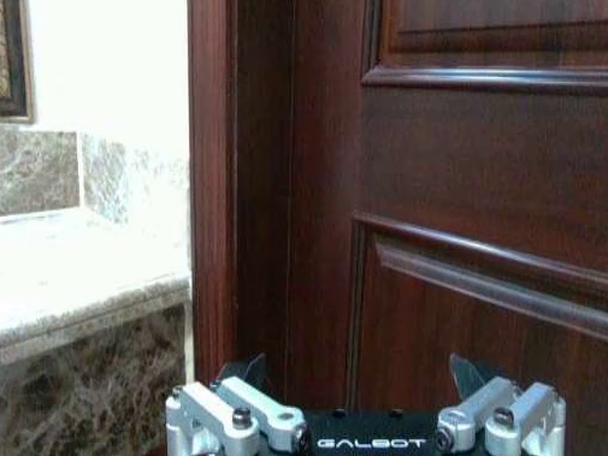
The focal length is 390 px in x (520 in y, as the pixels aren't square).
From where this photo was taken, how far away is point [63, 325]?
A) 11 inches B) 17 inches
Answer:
B) 17 inches
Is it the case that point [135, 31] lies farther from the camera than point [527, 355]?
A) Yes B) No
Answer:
A) Yes
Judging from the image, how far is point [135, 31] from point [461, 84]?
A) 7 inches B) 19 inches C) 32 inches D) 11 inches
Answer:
B) 19 inches
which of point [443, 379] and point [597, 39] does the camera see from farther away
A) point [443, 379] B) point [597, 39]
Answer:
A) point [443, 379]
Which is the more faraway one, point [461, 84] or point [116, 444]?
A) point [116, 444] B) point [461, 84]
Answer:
A) point [116, 444]
